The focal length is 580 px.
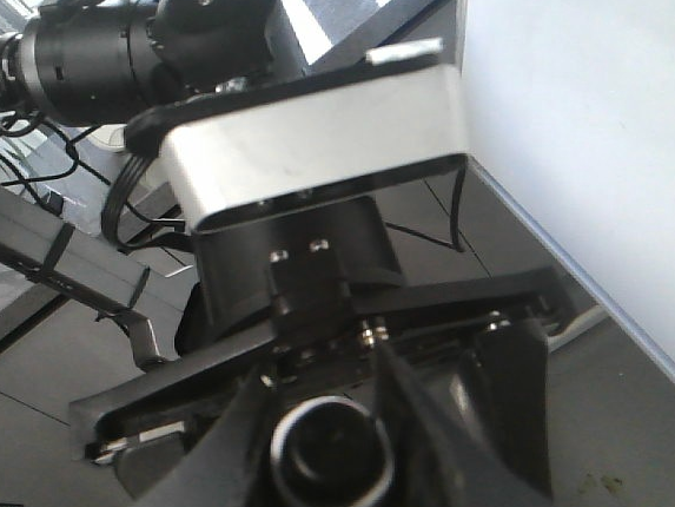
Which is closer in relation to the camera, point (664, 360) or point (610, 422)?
point (664, 360)

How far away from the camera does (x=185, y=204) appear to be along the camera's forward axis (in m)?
0.136

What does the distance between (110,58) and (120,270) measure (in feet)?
0.764

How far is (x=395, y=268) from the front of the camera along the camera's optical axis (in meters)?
0.187

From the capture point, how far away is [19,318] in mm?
911

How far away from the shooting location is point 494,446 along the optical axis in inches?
7.12

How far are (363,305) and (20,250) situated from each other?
34.1 centimetres

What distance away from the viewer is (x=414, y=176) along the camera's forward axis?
0.469ft

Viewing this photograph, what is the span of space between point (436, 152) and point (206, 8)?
5.57 inches

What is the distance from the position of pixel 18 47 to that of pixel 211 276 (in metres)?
0.195

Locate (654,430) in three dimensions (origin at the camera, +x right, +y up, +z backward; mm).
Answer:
(583, -326, -1099)

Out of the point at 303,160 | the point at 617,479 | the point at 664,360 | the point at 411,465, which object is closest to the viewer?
the point at 411,465

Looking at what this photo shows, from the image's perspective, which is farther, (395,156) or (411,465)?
(395,156)

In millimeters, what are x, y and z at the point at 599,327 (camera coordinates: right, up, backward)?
(554, -156, -1258)

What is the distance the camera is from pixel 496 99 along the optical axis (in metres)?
0.675

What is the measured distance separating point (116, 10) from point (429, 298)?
20.3 cm

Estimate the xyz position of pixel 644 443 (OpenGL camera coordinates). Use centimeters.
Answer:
(56.5, -35.0, -109.7)

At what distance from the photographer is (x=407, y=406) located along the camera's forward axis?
93 mm

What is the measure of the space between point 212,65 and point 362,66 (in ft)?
0.409

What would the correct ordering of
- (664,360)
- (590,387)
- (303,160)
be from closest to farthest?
(303,160)
(664,360)
(590,387)

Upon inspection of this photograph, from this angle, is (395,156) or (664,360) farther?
(664,360)

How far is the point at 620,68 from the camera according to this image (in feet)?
1.550

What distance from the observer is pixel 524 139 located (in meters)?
0.634
